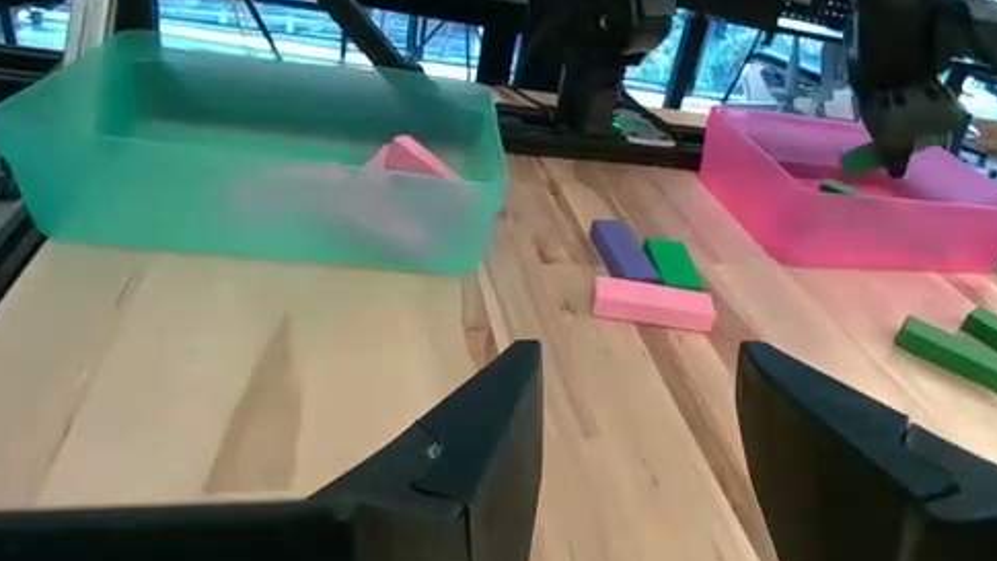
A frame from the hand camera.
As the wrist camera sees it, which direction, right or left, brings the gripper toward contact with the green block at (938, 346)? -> Right
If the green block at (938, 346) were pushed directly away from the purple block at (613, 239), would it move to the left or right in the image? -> Right
